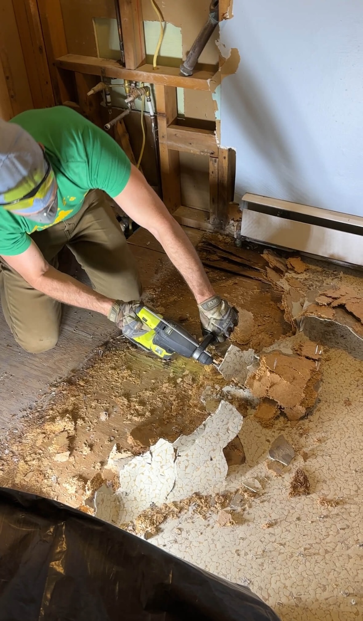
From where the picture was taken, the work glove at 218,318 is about 1.9 metres away.
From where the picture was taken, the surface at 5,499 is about 1.3 metres away.
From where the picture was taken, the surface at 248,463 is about 1.7 metres away.
